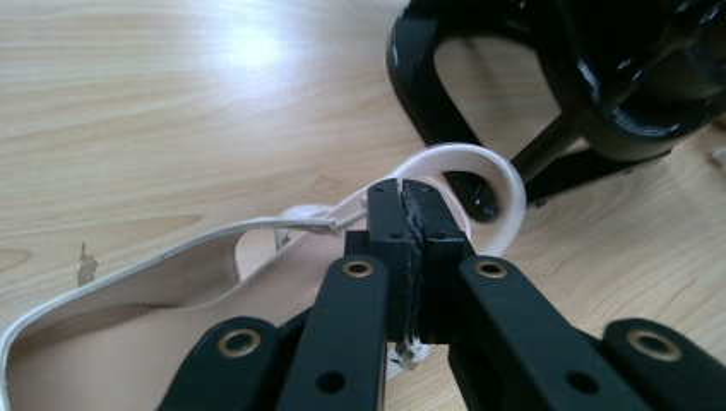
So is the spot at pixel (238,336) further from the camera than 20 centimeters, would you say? no
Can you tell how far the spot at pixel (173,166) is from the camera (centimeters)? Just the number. 20.0
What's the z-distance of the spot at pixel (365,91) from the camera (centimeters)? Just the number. 27.9
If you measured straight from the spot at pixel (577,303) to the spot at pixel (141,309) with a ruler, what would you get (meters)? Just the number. 0.256
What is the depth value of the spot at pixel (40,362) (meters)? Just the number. 0.143
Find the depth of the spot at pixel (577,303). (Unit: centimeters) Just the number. 24.5
